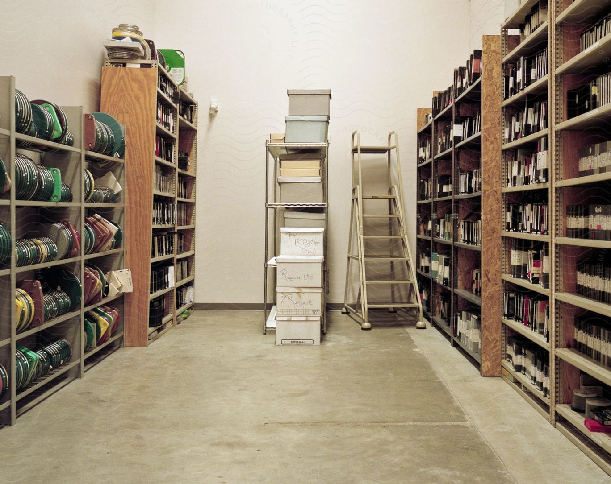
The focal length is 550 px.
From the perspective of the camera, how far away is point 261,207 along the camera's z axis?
6.31m

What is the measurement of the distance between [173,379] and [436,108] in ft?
11.5

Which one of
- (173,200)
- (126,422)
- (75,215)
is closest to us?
(126,422)

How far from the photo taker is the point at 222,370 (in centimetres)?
383

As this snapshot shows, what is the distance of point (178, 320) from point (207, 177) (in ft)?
5.51

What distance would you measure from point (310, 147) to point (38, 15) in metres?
2.45

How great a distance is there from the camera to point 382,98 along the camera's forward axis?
20.5 feet

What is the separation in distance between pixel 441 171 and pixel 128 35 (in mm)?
3047

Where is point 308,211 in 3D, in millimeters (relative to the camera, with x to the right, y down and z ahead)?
(31, -295, 5285)

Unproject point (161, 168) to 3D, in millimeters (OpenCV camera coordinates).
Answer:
(-1380, -707, 5273)

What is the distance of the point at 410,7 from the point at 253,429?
205 inches

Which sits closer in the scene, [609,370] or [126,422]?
[609,370]

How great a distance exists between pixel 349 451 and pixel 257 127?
4459 millimetres

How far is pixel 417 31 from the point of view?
622 centimetres

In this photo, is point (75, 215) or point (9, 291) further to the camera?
point (75, 215)

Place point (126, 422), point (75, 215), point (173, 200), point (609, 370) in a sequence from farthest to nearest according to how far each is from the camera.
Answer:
point (173, 200) → point (75, 215) → point (126, 422) → point (609, 370)

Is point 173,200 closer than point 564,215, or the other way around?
point 564,215

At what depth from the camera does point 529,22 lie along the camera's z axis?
328 cm

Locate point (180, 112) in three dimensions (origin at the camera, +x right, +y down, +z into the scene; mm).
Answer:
(-1329, -1380, 5785)

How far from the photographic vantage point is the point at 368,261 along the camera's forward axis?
6.24 meters

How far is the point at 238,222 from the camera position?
632 centimetres

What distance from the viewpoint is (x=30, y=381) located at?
308 cm

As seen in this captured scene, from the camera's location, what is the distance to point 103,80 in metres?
4.50
